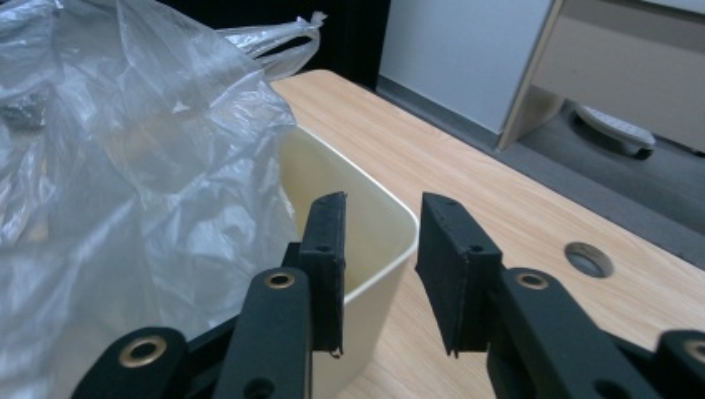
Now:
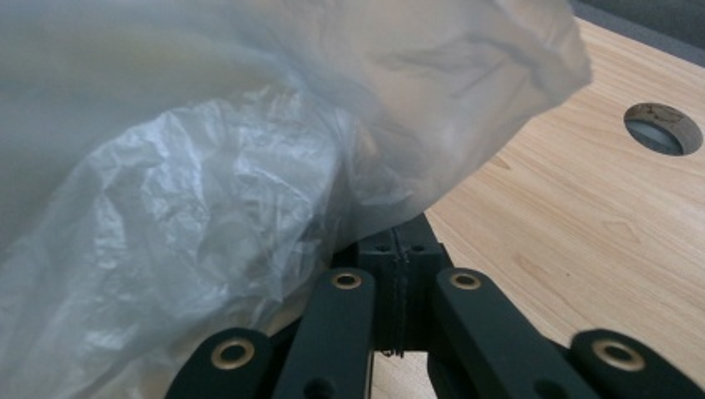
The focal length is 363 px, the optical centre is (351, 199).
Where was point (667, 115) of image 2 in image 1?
[593, 252]
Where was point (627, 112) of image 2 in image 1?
[567, 246]
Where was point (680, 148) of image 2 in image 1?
[602, 273]
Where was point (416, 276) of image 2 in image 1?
on the gripper
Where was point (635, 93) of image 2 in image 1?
[572, 235]
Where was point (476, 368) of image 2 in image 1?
on the gripper
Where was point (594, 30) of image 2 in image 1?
[546, 191]
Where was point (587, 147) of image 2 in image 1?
[540, 265]
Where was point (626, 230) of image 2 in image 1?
hidden
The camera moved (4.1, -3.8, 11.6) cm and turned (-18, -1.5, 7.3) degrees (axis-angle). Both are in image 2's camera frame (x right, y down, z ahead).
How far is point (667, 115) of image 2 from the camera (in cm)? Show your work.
Same point in image 1: (593, 252)
Lens distortion: small
Corrected for the turn = (593, 252) rotated by (18, 1.5, -7.3) degrees = (609, 104)
Disparity in x = 609 − 667 = -58 px
Pixels from centre = 609 − 351 = 258 px
Depth = (focal length × move right − pixels from centre × move ahead) ÷ disparity = (363 × 4.1 − 258 × 11.6) ÷ (-58) = (1488.3 − 2992.8) ÷ (-58) = -1504.5 ÷ (-58) = 25.9 cm
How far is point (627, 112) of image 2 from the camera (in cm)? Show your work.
Same point in image 1: (567, 246)
Lens distortion: small
Corrected for the turn = (567, 246) rotated by (18, 1.5, -7.3) degrees = (582, 101)
Disparity in x = 582 − 627 = -45 px
Pixels from centre = 582 − 351 = 231 px
Depth = (focal length × move right − pixels from centre × move ahead) ÷ disparity = (363 × 4.1 − 231 × 11.6) ÷ (-45) = (1488.3 − 2679.6) ÷ (-45) = -1191.3 ÷ (-45) = 26.5 cm
